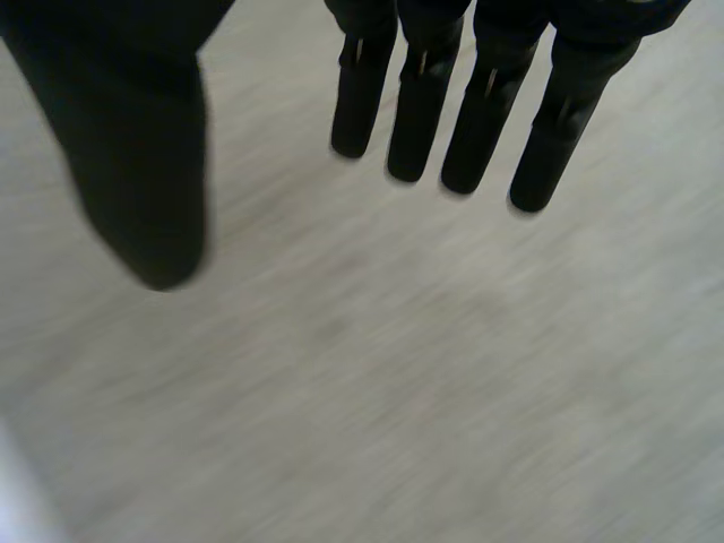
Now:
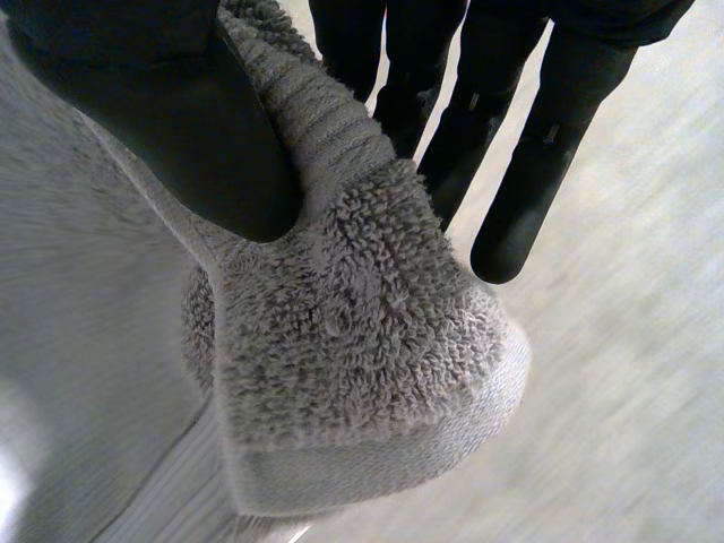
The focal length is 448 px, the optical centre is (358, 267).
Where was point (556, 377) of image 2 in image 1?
[527, 423]
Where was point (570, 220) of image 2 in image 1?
[562, 279]
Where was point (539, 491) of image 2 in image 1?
[496, 526]
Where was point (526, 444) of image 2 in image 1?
[491, 481]
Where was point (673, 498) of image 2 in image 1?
out of view
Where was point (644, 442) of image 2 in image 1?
[596, 494]
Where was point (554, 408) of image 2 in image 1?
[521, 452]
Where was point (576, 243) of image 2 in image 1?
[564, 302]
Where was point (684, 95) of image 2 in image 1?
[681, 179]
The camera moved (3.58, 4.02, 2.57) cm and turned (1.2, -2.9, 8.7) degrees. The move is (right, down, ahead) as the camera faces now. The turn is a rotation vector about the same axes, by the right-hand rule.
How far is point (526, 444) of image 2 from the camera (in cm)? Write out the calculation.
In image 1: (491, 481)
Lens distortion: small
Without the rotation = (491, 481) rotated by (-1.2, 2.9, -8.7) degrees = (550, 472)
Parallax in y = 472 - 444 = 28 px
Pixels from centre = 472 - 267 = 205 px
Depth = (focal length × move down - pixels from centre × move ahead) / parallax = (448 × 4.02 - 205 × 2.57) / 28 = (1800.96 - 526.85) / 28 = 1274.11 / 28 = 45.5 cm
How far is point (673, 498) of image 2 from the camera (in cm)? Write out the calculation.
In image 1: out of view, so can't triangulate
Depth ≈ 42.5 cm
